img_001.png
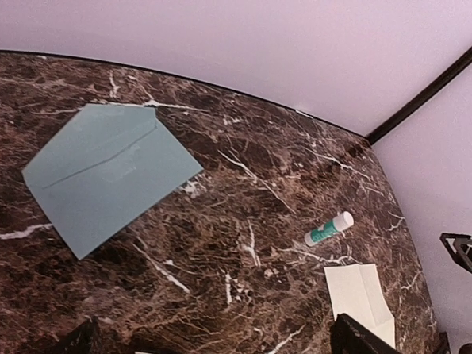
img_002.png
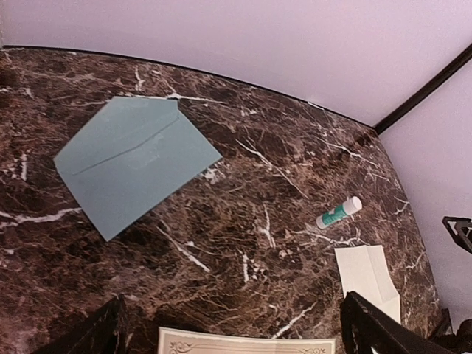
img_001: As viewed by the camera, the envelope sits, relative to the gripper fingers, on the left.
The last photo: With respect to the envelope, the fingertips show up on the right side of the frame.
